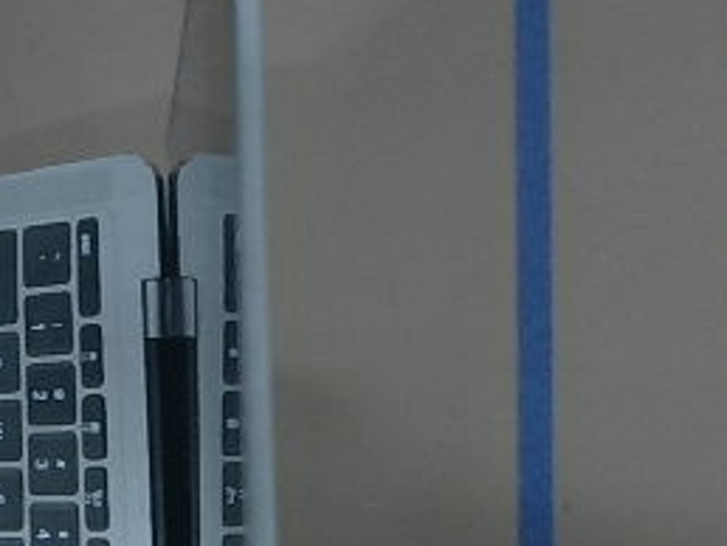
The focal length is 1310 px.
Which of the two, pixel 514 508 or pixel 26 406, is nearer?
pixel 26 406

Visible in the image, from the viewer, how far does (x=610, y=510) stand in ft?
1.28

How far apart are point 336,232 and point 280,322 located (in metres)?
0.03

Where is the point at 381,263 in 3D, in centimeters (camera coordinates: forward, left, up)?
(40.0, -0.5, 0.3)

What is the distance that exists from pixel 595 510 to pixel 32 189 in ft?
0.62

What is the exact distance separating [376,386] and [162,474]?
3.23 inches

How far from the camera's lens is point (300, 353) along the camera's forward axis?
400 millimetres

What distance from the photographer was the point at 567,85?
0.40 m

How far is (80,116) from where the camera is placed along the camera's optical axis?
0.42 m

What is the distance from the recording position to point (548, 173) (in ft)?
1.31

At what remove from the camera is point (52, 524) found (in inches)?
14.01

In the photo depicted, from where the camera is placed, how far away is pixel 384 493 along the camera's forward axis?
15.46 inches

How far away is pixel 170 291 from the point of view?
0.34 m

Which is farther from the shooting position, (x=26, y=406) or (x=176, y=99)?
(x=176, y=99)

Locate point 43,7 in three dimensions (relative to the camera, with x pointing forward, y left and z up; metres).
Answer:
(0.423, 0.104, 0.087)

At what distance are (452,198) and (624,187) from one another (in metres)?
0.05

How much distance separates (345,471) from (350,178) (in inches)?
3.51

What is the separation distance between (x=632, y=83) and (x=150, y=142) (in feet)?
0.48

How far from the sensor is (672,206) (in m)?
0.40

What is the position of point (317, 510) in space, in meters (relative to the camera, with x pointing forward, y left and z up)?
(0.393, 0.014, -0.072)
